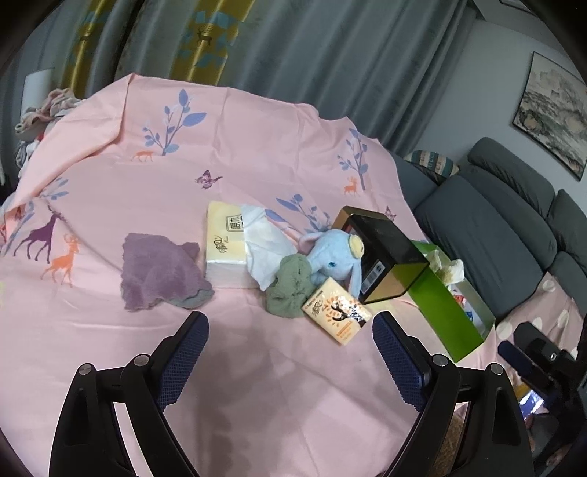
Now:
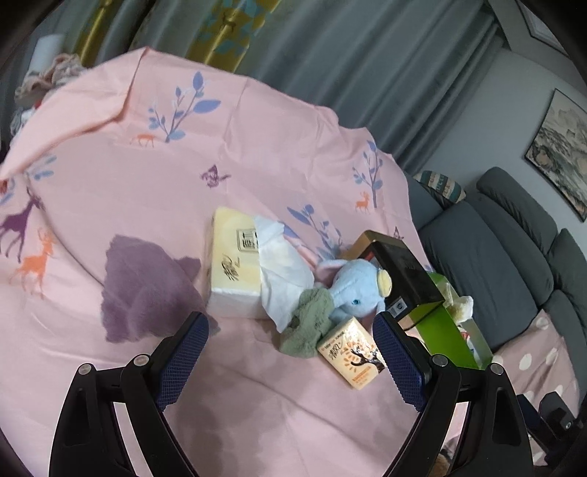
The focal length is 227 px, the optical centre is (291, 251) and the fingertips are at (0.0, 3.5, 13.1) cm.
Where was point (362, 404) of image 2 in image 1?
[354, 361]
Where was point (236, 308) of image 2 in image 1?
[229, 277]
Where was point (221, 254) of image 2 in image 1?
[213, 235]
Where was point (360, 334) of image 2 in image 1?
[338, 292]
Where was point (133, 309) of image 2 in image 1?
[146, 283]
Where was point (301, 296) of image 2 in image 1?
[281, 261]
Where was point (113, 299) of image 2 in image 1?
[130, 278]
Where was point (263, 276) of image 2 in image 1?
[247, 248]
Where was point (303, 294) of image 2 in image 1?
[283, 260]
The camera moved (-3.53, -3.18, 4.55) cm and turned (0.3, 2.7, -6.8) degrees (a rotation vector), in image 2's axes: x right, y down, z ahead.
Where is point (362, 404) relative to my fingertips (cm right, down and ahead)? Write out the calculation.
Match in image 1: (354, 361)
Lens distortion: too large to triangulate
Depth by eye ≈ 20.4 cm
Right of the camera ≈ 8.1 cm
Down from the camera ≈ 17.4 cm
Offset = (right, down, depth) - fingertips = (8.1, 17.4, 20.4) - (0.0, 3.5, 13.1) = (8.1, 13.9, 7.3) cm
Is that point where the fingertips would close? no
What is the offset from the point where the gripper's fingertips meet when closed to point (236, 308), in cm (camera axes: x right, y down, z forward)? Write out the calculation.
Match in image 1: (229, 277)
Lens distortion: small
Corrected for the turn = (229, 277) rotated by (-0.3, -2.7, 6.8) degrees = (215, 270)
Disparity in y = 270 - 308 = -38 px
Pixels from centre = 270 - 251 = 19 px
Depth = (focal length × move down - pixels from centre × move ahead) / disparity = (227 × (-3.18) - 19 × 4.55) / (-38) = (-721.86 - 86.45) / (-38) = -808.31 / (-38) = 21.3 cm
Right of the camera ≈ -5.4 cm
Down from the camera ≈ 5.6 cm
Offset = (right, down, depth) - fingertips = (-5.4, 5.6, 21.3) - (0.0, 3.5, 13.1) = (-5.4, 2.1, 8.2) cm
Is that point where the fingertips would close? no
